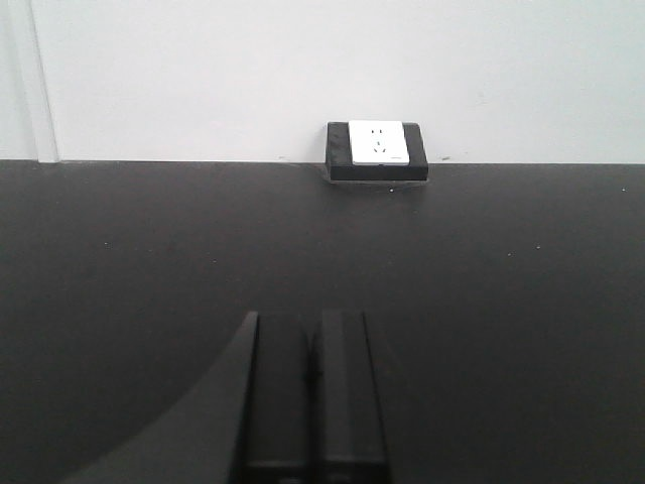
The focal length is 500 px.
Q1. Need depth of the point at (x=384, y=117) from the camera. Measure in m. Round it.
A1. Looks like 0.79 m.

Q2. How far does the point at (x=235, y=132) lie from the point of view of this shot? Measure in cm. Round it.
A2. That's 78 cm.

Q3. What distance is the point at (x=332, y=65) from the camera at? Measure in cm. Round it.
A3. Estimated at 74 cm.

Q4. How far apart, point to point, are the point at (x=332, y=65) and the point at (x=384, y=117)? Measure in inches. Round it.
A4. Best guess: 5 in.

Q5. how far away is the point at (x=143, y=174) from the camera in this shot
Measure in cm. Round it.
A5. Maybe 73 cm.

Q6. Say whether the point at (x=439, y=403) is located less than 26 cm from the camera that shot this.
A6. No.

